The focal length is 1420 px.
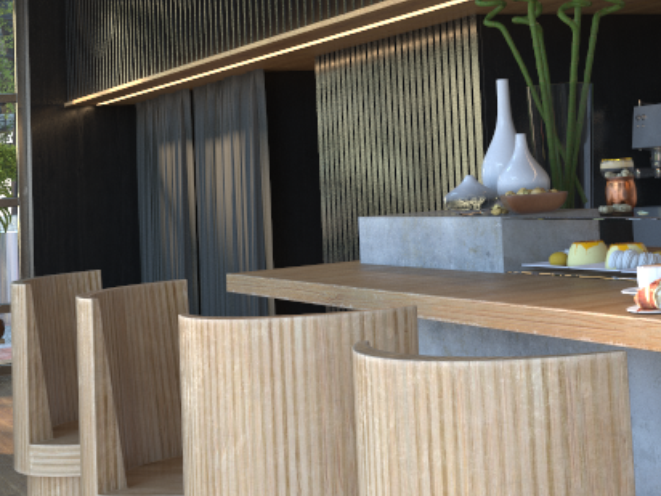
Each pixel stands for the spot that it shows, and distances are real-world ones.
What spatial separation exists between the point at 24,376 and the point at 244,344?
165 centimetres

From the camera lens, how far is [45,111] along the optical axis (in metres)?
11.8

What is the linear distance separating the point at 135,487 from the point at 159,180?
26.5 ft

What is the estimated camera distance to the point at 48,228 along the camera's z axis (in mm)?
11878

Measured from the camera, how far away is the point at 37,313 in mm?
4192

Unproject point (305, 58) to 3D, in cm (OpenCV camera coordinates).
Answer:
(-15, -108, 837)

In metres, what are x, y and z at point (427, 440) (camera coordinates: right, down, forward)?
(0.12, 0.22, 1.74)

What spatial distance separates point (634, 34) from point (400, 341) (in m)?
4.57

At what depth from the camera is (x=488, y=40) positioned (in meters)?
6.38

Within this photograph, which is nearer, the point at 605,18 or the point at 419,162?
the point at 605,18

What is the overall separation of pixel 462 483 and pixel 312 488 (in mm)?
754

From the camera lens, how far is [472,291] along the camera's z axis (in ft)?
11.2

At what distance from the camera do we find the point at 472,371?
5.54 ft

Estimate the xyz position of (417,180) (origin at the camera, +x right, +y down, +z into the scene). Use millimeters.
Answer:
(416, -320, 7050)

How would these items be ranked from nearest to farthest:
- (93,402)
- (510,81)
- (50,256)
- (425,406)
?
(425,406), (93,402), (510,81), (50,256)

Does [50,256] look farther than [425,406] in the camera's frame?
Yes

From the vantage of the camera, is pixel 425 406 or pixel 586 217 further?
pixel 586 217

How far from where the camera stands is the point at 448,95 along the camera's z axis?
6670 millimetres

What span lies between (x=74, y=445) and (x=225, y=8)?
458 cm

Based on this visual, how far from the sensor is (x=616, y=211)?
11.8 ft

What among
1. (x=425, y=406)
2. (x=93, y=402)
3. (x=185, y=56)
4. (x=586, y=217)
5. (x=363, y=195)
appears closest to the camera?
(x=425, y=406)

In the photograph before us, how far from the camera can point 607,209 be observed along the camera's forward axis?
141 inches

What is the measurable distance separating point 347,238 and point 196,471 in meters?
5.41
